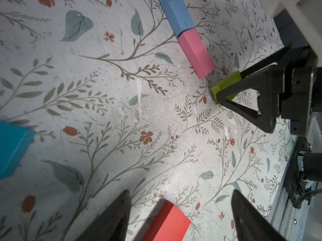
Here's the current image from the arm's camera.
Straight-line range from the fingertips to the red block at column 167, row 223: 4.9 cm.
